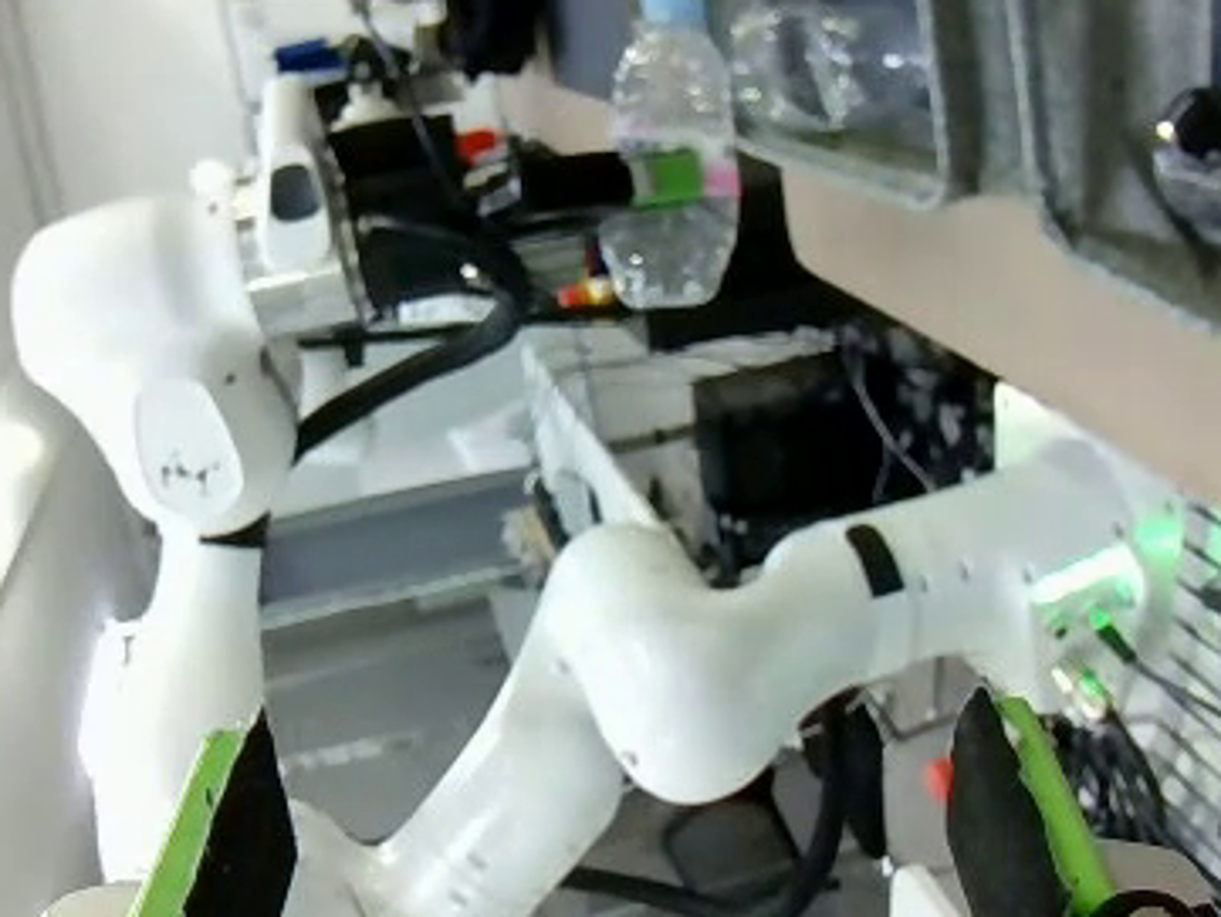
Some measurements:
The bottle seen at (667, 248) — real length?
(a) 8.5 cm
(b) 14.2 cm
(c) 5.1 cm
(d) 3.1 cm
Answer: b
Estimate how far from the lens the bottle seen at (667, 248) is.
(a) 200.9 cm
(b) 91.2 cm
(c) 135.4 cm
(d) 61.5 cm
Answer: d
